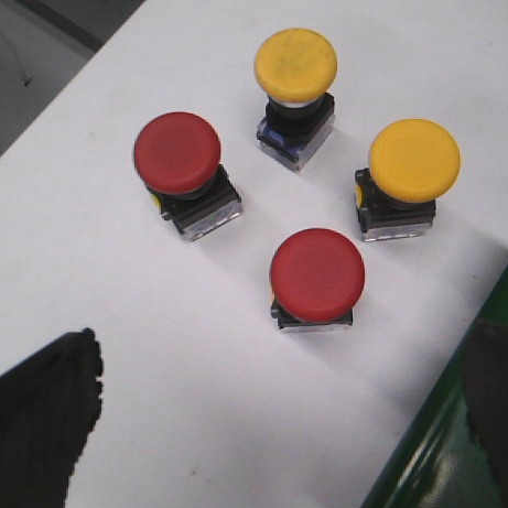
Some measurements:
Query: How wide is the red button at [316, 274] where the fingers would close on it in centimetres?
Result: Approx. 3.7 cm.
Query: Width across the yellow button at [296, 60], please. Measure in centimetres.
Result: Approx. 3.7 cm.
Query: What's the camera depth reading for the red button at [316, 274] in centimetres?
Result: Approx. 21.5 cm.
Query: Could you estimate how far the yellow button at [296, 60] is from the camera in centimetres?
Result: Approx. 24.5 cm.
